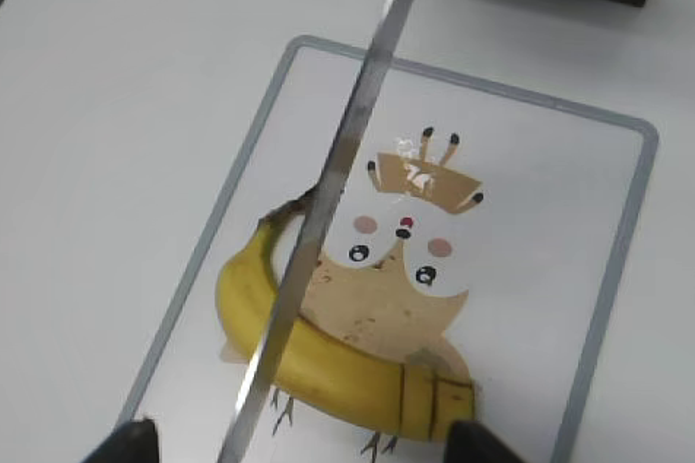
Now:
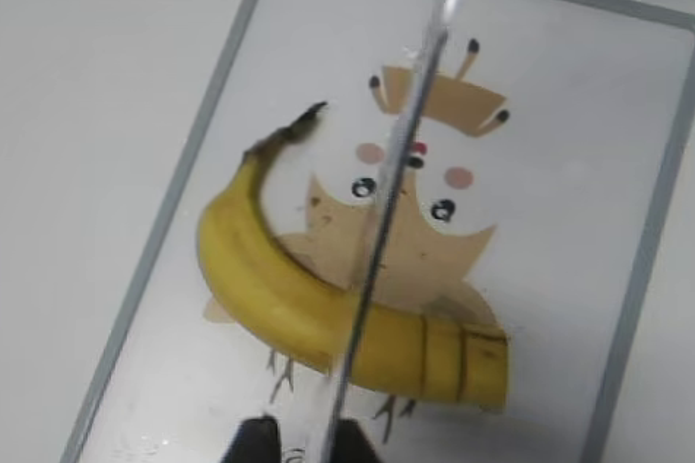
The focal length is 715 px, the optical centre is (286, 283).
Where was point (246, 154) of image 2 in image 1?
[260, 221]
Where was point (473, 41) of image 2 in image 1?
[454, 135]
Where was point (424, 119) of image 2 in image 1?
[411, 197]
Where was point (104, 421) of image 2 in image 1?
hidden
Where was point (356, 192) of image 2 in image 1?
[353, 256]
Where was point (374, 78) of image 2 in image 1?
[371, 162]
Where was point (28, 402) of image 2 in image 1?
[64, 426]
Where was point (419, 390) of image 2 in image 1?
[397, 427]
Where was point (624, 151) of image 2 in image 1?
[582, 231]
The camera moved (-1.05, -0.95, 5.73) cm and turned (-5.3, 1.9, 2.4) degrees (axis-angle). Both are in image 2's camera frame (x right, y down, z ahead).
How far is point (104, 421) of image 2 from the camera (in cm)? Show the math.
In image 1: hidden, so can't triangulate
Estimated depth ~ 33.3 cm
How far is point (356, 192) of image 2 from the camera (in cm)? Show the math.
In image 1: (353, 256)
Lens distortion: small
Without the rotation = (353, 256) rotated by (5.3, -1.9, -2.4) degrees = (327, 187)
Shift in x = 327 - 356 = -29 px
Pixels from centre = 327 - 286 = 41 px
Depth = (focal length * move right - pixels from centre * move ahead) / shift = (715 * (-1.05) - 41 * 5.73) / (-29) = (-750.75 - 234.93) / (-29) = -985.68 / (-29) = 34.0 cm
